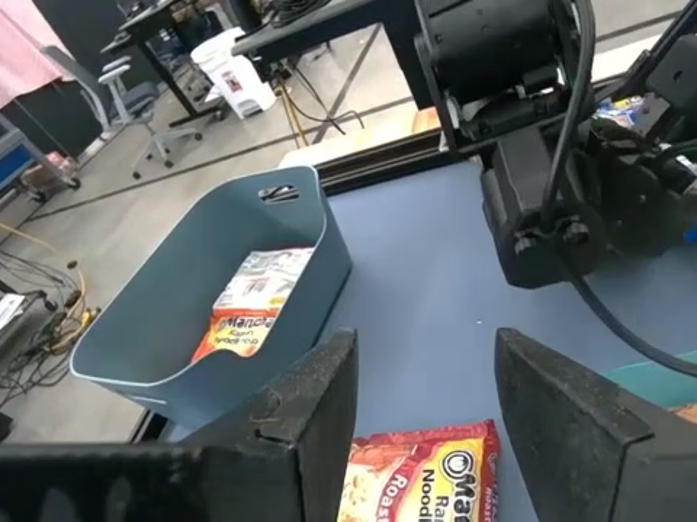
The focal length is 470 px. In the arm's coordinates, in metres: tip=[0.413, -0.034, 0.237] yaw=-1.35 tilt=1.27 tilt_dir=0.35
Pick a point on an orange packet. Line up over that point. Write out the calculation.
Orange packet: at (424, 471)
Going straight down, the gripper lands: below the image
Offset right in the image ≈ -0.067 m
Offset up in the image ≈ 0.082 m
Image right, in the arm's axes = (cos(yaw), sin(yaw)) = (cos(-1.35), sin(-1.35)) = (0.219, -0.976)
Image up, in the arm's axes = (-sin(yaw), cos(yaw)) = (0.976, 0.219)
Move = offset right × image right + offset up × image up = -0.067 × (0.219, -0.976) + 0.082 × (0.976, 0.219) = (0.065, 0.083) m
Target = tip + move = (0.413, -0.034) + (0.065, 0.083) = (0.478, 0.049) m
Distance to move = √(0.065² + 0.083²) = 0.105 m
Lined up before moving (within 0.02 m)? 0.105 ≥ 0.02, so no
